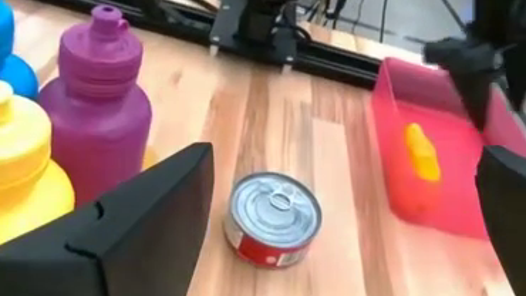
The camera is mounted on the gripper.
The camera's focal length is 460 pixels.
Q: If this photo were rotated 180 degrees, would the red tray seen at (417, 97) end up left of centre?
A: yes
Q: If you swept your gaze across the photo from one side edge to the other, which edge, right or left, should you start from to reach the red tray seen at (417, 97) as early as possible?
A: right
